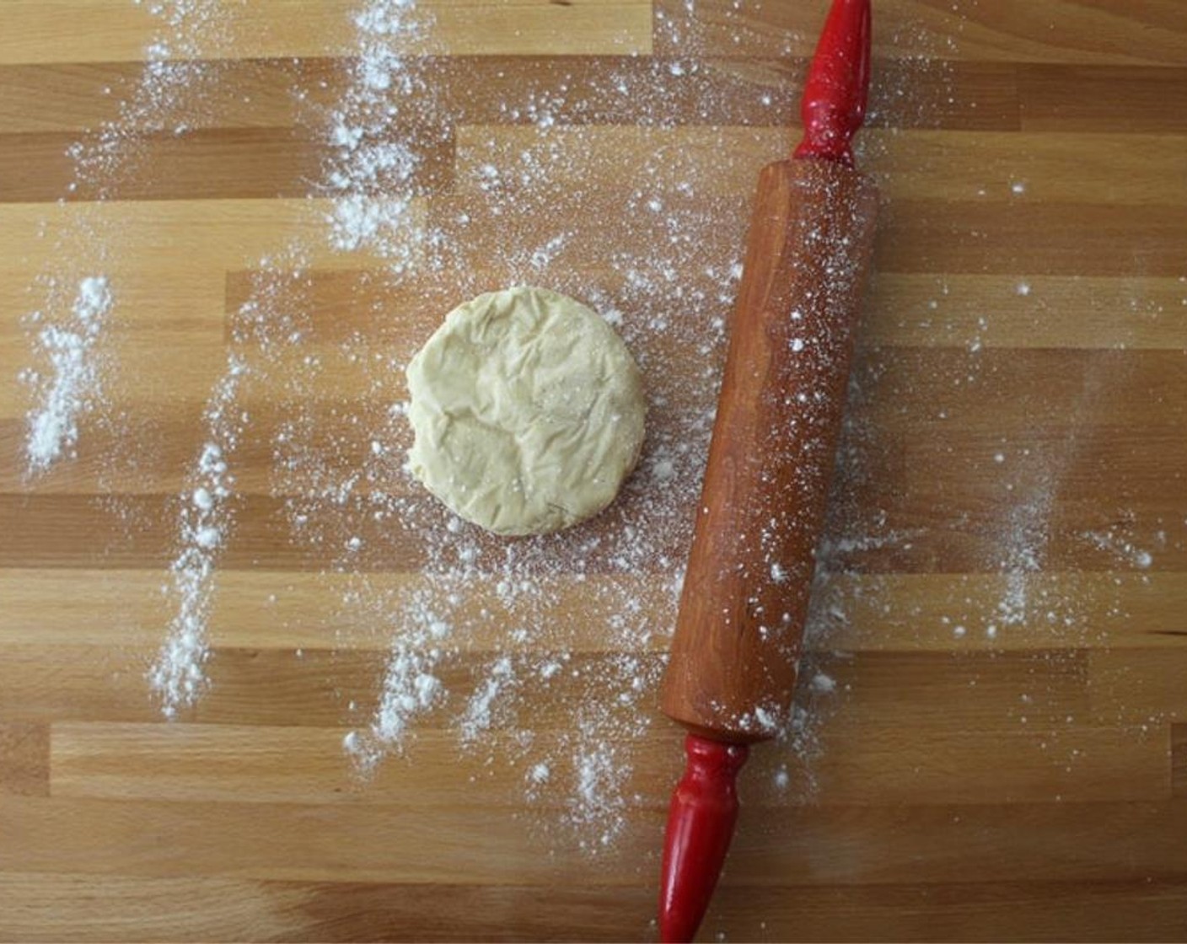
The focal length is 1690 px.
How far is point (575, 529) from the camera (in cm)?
79.1
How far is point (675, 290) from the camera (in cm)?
80.1
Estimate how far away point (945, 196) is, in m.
0.804
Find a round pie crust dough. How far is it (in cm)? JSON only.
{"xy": [523, 412], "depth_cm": 76.6}
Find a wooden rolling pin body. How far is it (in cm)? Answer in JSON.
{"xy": [771, 450], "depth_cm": 73.6}
